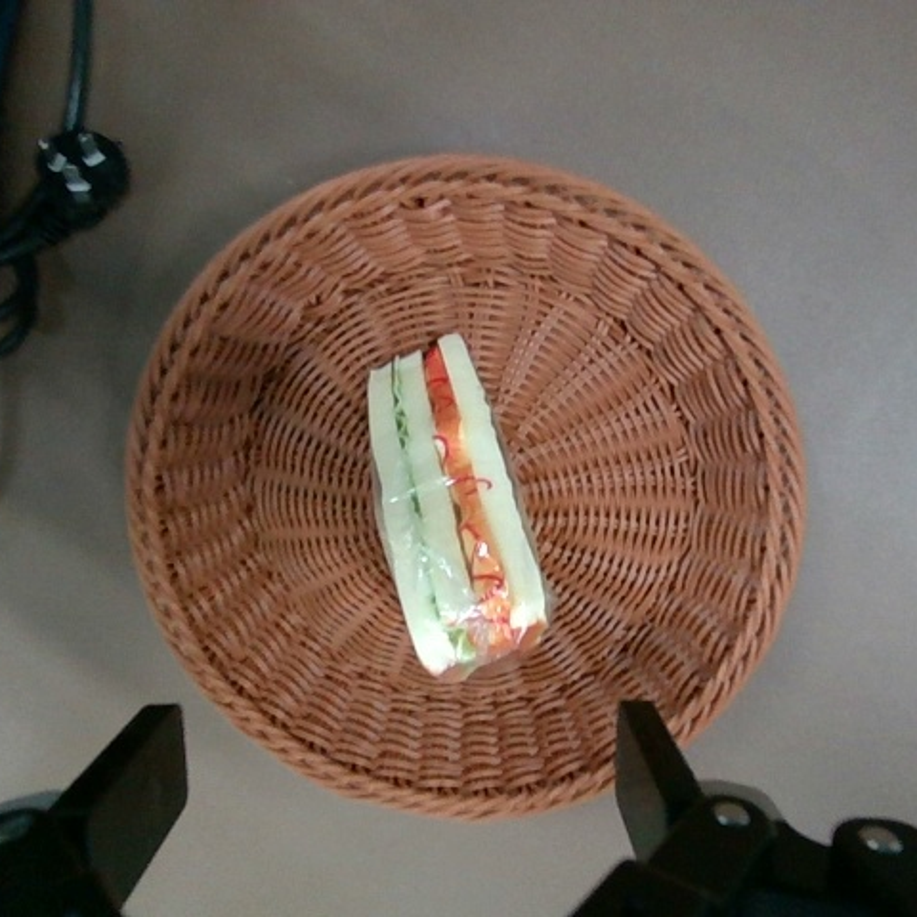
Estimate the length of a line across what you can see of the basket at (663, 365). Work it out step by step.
Real size: about 28.8 cm
Edges: (171, 644), (756, 328)
Size in pixels = sqrt((756 - 171)^2 + (644 - 328)^2) = 665 px
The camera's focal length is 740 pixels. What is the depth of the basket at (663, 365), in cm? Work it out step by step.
Depth = focal length * real size / size in pixels = 740 * 28.8 / 665 = 32.0 cm
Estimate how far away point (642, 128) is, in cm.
33.5
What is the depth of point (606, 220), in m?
0.30
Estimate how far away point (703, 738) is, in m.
0.39
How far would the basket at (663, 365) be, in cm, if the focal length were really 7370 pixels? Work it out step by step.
Depth = focal length * real size / size in pixels = 7370 * 28.8 / 665 = 319.2 cm
